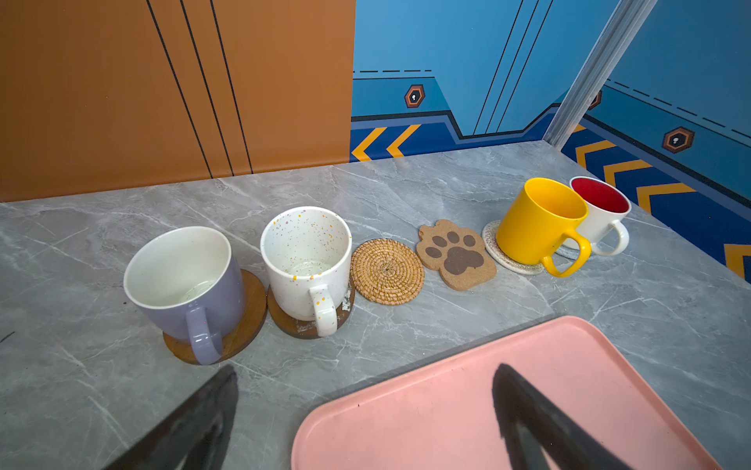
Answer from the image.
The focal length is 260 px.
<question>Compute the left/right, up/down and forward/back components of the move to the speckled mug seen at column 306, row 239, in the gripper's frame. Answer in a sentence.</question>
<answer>You'd move 0.069 m to the left, 0.065 m down and 0.222 m forward.</answer>
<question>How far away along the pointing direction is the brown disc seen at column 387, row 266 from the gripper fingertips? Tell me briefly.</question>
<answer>Something like 0.254 m.</answer>
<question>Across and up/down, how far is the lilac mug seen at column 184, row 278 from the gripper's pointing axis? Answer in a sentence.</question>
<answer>To center the lilac mug seen at column 184, row 278 on the tool axis, the gripper moves 0.200 m to the left and 0.088 m down.</answer>
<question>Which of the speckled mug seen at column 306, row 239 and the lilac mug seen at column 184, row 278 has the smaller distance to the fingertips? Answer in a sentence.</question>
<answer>It's the speckled mug.</answer>
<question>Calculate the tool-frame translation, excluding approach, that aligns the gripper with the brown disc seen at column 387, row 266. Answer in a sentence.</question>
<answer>The alignment correction needed for the brown disc seen at column 387, row 266 in gripper coordinates is 0.034 m to the right and 0.125 m down.</answer>
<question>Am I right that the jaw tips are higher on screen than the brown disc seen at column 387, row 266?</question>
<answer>No.</answer>
